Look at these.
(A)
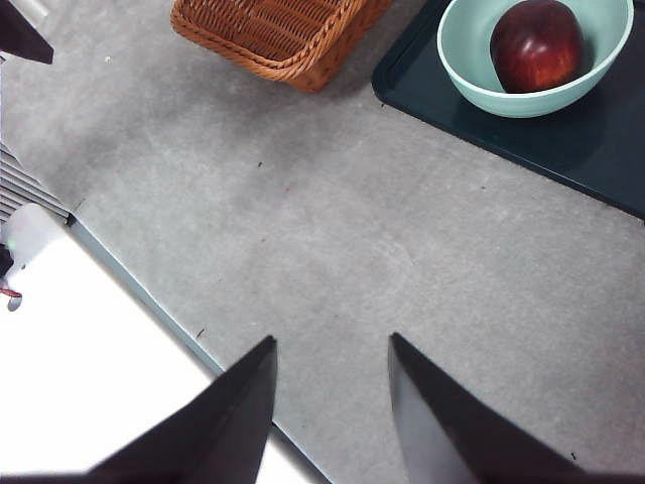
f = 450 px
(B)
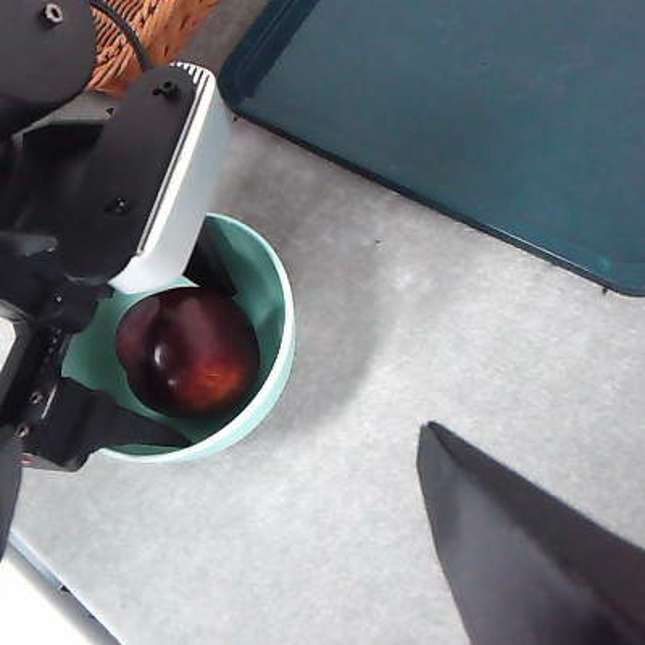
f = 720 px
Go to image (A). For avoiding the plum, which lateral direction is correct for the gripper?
left
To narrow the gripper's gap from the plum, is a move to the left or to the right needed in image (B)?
left
